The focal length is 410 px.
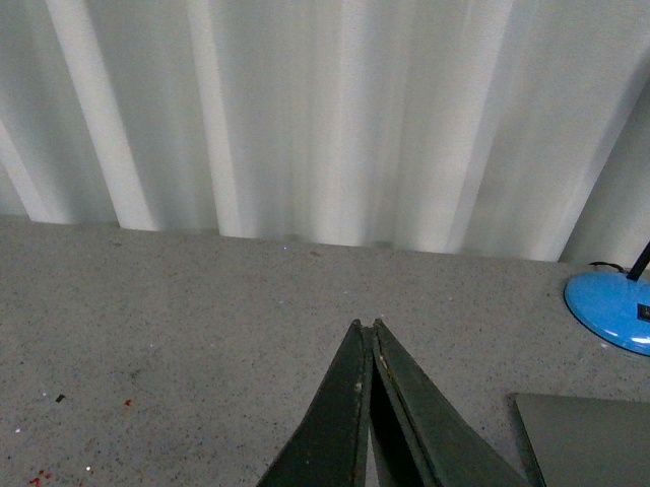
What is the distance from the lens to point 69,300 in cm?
47.4

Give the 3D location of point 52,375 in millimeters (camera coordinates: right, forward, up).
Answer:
(-263, 387, -122)

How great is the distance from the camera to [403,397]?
7.2 cm

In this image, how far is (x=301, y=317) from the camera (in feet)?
1.54

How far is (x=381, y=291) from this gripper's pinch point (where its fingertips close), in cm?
41.8

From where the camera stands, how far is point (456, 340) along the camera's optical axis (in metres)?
0.45

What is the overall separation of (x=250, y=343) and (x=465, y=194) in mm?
328

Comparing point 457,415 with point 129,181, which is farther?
point 129,181

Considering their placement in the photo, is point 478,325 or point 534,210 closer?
point 478,325

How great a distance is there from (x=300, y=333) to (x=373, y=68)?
308 millimetres

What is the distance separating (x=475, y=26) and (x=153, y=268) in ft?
1.55

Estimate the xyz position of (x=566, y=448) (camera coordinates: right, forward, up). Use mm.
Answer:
(206, 342, -170)

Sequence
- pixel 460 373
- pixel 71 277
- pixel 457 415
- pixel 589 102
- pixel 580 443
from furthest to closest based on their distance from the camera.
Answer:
pixel 71 277 → pixel 589 102 → pixel 460 373 → pixel 580 443 → pixel 457 415

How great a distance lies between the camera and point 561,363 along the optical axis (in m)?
0.43

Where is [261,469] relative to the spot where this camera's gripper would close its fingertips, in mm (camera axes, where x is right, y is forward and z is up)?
(-60, 221, -155)

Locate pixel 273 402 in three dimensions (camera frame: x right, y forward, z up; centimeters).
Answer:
(-4.7, 37.4, -14.1)

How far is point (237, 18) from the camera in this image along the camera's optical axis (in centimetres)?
43.4

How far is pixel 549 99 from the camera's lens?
0.49 m

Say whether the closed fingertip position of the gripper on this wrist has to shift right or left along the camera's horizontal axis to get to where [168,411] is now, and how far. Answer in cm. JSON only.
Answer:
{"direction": "left", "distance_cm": 14.9}

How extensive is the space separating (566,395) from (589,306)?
139mm

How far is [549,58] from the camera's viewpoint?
1.498ft

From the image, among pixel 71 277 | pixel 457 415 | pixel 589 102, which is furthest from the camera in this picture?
pixel 71 277

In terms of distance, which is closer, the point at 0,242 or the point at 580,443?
the point at 580,443

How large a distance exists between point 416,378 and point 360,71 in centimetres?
43.9

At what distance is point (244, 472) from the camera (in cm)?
32.0

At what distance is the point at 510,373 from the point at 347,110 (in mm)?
341

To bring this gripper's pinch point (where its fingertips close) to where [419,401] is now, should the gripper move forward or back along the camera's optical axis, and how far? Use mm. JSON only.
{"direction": "back", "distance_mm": 30}
